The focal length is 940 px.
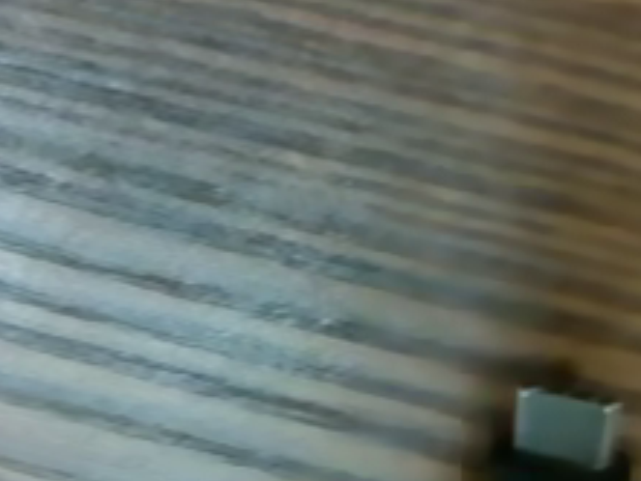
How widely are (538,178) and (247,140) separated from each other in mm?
23

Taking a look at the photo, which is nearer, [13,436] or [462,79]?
[462,79]

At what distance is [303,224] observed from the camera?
0.079m

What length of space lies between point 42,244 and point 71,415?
1.8cm

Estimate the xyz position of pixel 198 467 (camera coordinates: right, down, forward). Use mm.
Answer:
(-11, 22, 94)

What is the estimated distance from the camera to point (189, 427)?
92 mm

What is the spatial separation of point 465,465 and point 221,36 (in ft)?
0.135

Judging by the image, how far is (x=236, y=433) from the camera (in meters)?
0.090

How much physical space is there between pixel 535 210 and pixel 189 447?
4.2 centimetres

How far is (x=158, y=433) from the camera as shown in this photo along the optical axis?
0.093 meters

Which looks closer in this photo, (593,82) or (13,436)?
(593,82)

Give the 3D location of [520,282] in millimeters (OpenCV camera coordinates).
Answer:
(16, 3, 74)

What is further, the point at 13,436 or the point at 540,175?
the point at 13,436

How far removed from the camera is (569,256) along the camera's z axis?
0.236 feet

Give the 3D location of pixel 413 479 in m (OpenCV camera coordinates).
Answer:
(0.008, 0.022, 0.086)

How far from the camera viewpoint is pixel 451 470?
0.277 feet

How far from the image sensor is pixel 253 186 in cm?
7.9

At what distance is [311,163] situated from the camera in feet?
0.250

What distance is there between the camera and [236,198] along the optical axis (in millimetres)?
80
